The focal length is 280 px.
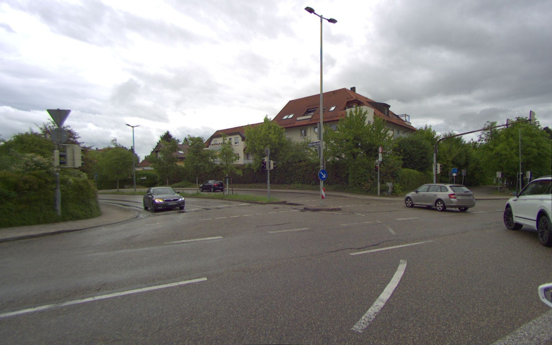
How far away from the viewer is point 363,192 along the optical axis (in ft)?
85.4

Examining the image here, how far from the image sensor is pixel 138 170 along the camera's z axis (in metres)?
55.1

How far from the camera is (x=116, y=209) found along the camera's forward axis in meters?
16.6

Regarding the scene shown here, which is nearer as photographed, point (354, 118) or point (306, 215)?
point (306, 215)

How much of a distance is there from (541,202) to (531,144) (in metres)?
45.4

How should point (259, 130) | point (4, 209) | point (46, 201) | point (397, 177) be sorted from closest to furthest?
1. point (4, 209)
2. point (46, 201)
3. point (397, 177)
4. point (259, 130)

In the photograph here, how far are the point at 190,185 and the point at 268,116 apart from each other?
1772cm

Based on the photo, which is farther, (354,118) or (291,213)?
(354,118)

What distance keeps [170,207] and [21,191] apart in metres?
7.72

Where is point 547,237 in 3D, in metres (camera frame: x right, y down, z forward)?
(6.17, 1.38, 6.48)

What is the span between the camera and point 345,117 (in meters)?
30.3

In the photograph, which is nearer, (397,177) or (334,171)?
(397,177)

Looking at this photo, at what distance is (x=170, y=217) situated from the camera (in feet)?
40.1

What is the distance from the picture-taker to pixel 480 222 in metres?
10.3

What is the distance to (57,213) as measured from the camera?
36.8 feet

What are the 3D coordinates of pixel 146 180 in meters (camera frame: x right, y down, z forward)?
(-25.77, 1.22, 55.30)

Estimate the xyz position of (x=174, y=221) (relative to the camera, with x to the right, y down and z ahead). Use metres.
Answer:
(-3.93, 1.71, 10.73)

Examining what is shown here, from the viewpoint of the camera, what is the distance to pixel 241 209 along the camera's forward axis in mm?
14509

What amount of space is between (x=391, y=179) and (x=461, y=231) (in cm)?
1926

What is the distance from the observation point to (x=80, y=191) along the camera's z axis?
1332 centimetres

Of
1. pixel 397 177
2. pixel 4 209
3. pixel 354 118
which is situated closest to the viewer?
pixel 4 209

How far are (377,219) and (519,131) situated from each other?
1799 inches

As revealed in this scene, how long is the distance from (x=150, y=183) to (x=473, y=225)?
5639cm
